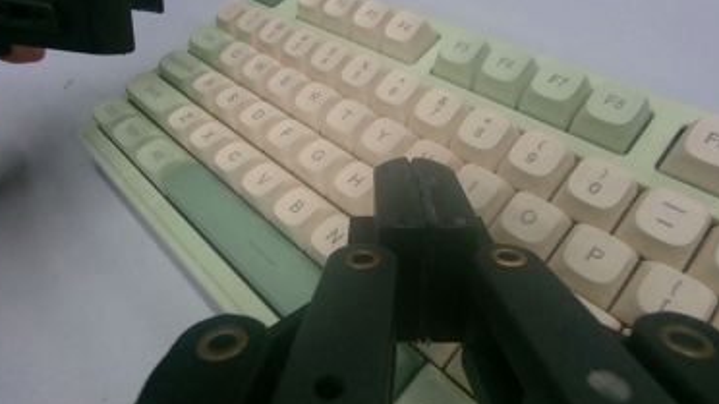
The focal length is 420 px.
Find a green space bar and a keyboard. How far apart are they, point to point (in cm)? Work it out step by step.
Green space bar: at (277, 269), depth ≈ 12.7 cm
Keyboard: at (325, 84), depth ≈ 17.3 cm
Gap in the image plane ≈ 6.9 cm
Depth gap = 17.3 - 12.7 = 4.6 cm
Straight-line distance = √(gap in the image plane² + depth gap²) = √(6.9² + 4.6²) = 8.3 cm
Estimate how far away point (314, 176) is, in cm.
14.4
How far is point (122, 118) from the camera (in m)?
0.18
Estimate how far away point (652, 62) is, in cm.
18.5
